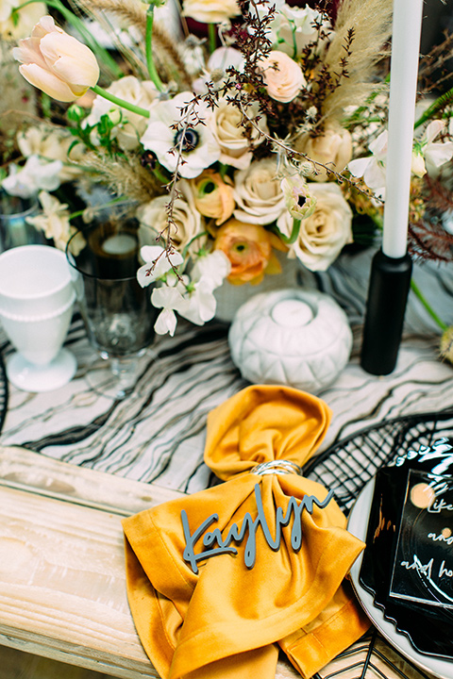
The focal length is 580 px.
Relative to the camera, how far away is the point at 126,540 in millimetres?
510

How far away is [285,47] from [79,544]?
535 millimetres

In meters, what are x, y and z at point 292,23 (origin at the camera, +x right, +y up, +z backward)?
(0.06, 0.31, -0.56)

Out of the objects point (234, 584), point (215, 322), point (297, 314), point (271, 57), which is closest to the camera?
point (234, 584)

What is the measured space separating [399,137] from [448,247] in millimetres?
233

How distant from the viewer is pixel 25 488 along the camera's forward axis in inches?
23.3

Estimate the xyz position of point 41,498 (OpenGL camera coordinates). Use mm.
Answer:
(-186, -160, -580)

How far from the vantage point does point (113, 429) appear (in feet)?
2.17

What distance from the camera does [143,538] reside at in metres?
0.49

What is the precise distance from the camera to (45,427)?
66cm

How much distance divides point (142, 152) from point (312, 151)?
190mm

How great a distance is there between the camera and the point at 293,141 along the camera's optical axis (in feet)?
2.06

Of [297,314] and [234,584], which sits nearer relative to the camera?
[234,584]

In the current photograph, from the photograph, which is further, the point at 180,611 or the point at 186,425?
the point at 186,425

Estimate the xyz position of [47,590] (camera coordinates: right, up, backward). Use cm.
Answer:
(-16, -22, -50)

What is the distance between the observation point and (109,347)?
68 centimetres

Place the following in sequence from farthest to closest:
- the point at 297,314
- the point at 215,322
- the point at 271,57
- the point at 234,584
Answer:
the point at 215,322 > the point at 297,314 > the point at 271,57 > the point at 234,584

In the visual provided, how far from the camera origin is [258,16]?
489mm

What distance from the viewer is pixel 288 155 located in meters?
0.54

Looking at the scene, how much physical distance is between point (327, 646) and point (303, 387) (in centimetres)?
27

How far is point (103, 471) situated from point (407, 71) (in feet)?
1.57

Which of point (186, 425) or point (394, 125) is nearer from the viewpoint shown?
point (394, 125)

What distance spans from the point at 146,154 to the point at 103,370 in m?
0.27
